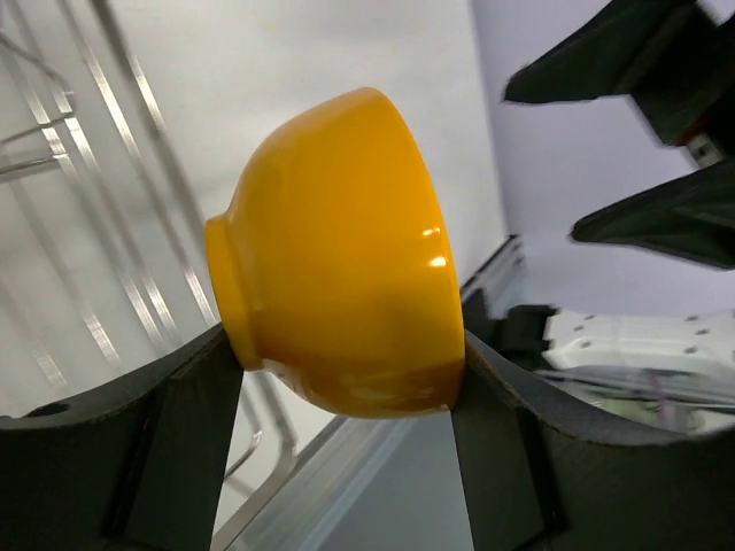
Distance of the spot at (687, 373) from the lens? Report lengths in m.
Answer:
0.462 metres.
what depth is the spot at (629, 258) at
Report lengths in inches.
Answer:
30.0 inches.
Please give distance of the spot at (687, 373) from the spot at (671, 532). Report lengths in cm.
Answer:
52.2 centimetres.
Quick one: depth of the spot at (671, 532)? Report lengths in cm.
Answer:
4.4 centimetres.
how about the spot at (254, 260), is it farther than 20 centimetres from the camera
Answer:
No.
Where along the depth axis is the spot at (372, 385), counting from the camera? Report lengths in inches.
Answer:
4.6 inches.
